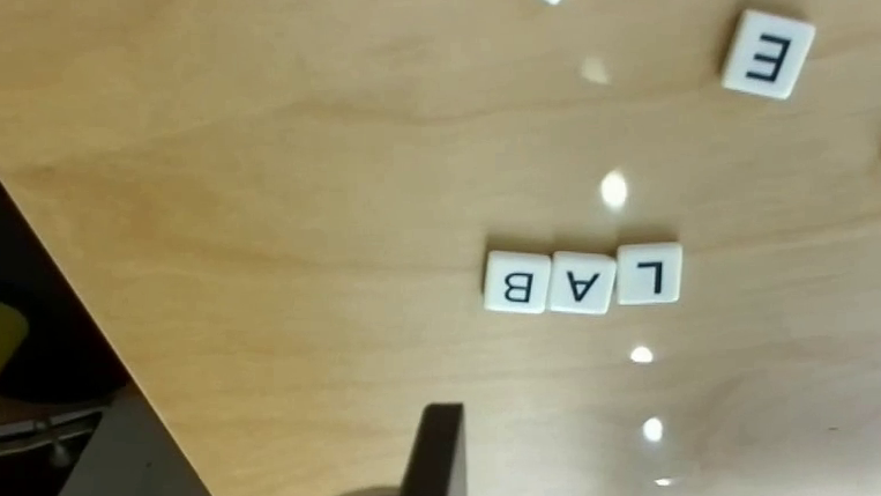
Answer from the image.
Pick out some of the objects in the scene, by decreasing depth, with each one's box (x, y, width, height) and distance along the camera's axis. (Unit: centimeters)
white letter tile: [484, 251, 68, 62]; 24.7 cm
white letter tile: [615, 243, 67, 62]; 24.7 cm
white letter tile: [723, 9, 92, 90]; 20.9 cm

